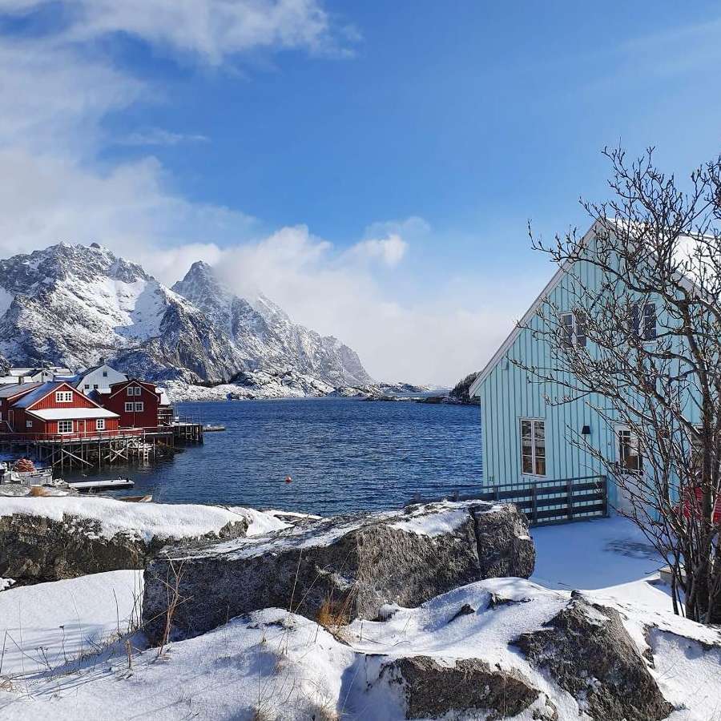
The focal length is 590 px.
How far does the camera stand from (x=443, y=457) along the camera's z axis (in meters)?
51.2

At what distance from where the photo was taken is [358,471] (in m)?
44.4

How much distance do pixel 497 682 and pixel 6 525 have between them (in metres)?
6.63

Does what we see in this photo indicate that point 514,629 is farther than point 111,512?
No

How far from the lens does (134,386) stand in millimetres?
69625

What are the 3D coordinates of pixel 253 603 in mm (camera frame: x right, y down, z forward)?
(-826, 1877, 4590)

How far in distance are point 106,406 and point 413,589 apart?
70.1 meters

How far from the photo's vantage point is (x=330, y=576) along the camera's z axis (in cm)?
459

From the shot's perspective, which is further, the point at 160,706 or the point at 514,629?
the point at 514,629

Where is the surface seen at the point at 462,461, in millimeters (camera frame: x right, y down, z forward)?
(8354, 8223, 48625)

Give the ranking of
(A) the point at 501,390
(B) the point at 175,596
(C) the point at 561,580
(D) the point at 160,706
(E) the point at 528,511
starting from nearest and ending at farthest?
(D) the point at 160,706, (B) the point at 175,596, (C) the point at 561,580, (E) the point at 528,511, (A) the point at 501,390

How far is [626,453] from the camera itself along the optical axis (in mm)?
14977

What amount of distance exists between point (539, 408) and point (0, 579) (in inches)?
537

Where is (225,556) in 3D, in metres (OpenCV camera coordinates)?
(-1.10, 1.60, 4.85)

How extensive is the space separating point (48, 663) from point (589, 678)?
3.72m

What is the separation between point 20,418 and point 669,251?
63.9 metres

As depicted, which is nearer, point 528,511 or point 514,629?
point 514,629

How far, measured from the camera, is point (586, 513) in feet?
47.9

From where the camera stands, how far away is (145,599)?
15.5ft

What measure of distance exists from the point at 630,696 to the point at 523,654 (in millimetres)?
663

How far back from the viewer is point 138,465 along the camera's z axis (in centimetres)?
5719

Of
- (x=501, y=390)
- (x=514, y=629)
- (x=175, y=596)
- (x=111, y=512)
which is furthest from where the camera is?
(x=501, y=390)

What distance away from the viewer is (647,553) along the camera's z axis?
11023 mm
